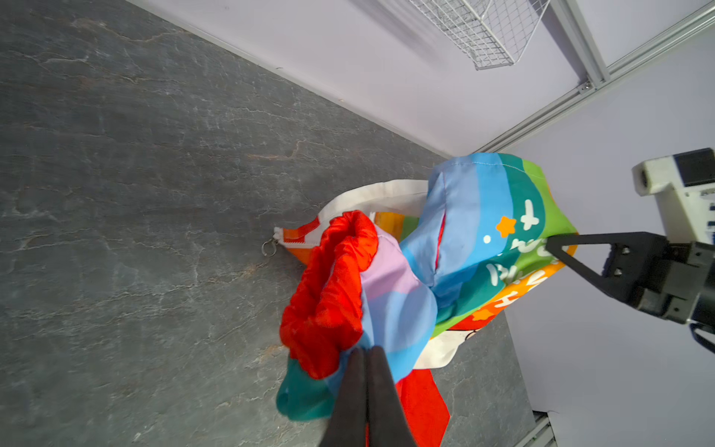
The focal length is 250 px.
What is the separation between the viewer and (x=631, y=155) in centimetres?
59.6

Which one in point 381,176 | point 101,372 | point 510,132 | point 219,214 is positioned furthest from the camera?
point 510,132

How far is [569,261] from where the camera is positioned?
0.28 metres

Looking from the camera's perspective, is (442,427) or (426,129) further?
(426,129)

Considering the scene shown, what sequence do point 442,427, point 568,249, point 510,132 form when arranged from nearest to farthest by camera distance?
point 568,249, point 442,427, point 510,132

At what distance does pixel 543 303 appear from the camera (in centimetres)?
68.6

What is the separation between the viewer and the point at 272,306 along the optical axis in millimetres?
341

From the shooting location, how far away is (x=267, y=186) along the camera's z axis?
397 millimetres

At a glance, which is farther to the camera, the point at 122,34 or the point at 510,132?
the point at 510,132

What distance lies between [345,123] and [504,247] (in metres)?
0.43

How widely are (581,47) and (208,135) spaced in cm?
74.5

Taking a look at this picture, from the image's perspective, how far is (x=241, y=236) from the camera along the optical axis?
0.35 m

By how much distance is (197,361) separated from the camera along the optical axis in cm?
27.4

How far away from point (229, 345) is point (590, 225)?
2.709 ft

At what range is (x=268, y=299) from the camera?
13.39 inches

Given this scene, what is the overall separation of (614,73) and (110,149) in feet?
3.27

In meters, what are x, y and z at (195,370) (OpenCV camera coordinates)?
(-0.180, 0.151, 0.271)

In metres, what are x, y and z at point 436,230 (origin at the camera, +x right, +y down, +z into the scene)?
(0.061, 0.007, 0.206)

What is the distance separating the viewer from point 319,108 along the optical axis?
531mm

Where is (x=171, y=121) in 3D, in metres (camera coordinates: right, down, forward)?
(-0.261, -0.126, 0.343)

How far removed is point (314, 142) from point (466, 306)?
39.1 centimetres

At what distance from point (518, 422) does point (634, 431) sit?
233 millimetres
